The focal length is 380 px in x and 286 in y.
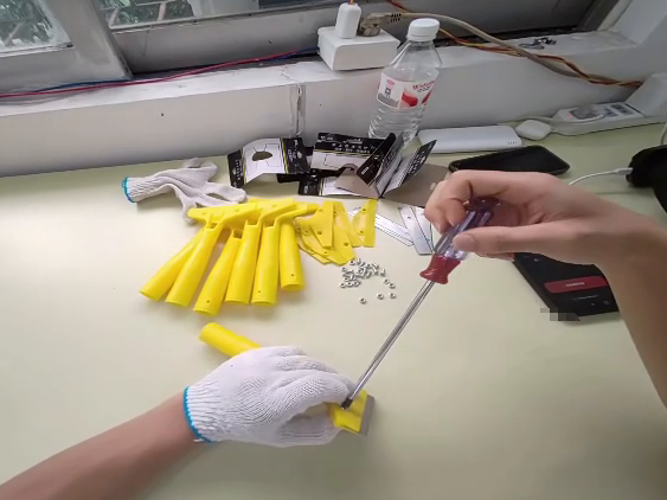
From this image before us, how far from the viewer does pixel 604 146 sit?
62.7 cm

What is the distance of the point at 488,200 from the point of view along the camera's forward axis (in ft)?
0.96

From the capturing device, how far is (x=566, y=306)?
1.505 ft

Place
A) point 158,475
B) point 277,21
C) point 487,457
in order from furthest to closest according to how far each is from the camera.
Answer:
point 277,21, point 487,457, point 158,475

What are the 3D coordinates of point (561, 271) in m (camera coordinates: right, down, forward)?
(0.247, 0.030, 0.488)

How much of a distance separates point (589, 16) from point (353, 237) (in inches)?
22.26

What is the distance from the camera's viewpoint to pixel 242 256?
1.460 feet

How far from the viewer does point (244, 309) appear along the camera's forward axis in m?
0.43

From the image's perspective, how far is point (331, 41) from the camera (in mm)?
503

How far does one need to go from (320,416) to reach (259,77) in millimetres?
550

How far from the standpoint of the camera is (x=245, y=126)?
55.1 centimetres

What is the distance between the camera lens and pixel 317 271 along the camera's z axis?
468 millimetres

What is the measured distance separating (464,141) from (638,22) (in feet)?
0.88

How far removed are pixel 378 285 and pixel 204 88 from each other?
42.8 centimetres

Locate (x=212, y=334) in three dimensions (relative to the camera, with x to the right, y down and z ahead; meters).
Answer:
(-0.128, 0.116, 0.382)

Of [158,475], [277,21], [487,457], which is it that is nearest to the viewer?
[158,475]

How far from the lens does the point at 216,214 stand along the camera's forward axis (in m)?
0.47

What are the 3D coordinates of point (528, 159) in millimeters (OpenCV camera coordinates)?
(361, -234, 801)

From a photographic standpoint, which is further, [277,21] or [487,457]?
[277,21]

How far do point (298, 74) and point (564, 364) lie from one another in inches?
21.76

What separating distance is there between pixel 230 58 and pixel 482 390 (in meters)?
0.67
